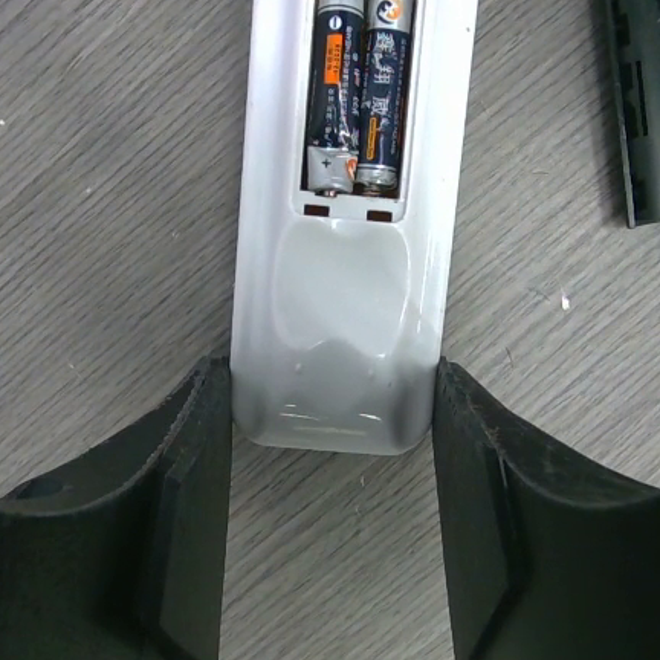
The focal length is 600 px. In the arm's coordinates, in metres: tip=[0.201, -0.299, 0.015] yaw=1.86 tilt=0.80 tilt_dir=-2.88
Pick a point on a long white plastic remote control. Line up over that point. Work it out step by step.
Long white plastic remote control: at (341, 317)
Spot straight below the gripper: (336, 377)
Error right in the picture: about 0.001 m
Error up in the picture: about 0.016 m
Picture right, in the arm's axes = (cos(yaw), sin(yaw)) = (cos(1.86), sin(1.86)) = (-0.285, 0.958)
Picture up, in the arm's axes = (-sin(yaw), cos(yaw)) = (-0.958, -0.285)
Move = error right * picture right + error up * picture up = 0.001 * (-0.285, 0.958) + 0.016 * (-0.958, -0.285) = (-0.016, -0.004) m
New position = tip + move = (0.201, -0.299) + (-0.016, -0.004) = (0.185, -0.303) m
Distance to move = sqrt((-0.016)^2 + (-0.004)^2) = 0.016 m
Already lined up (within 0.02 m)? 0.016 < 0.02, so yes
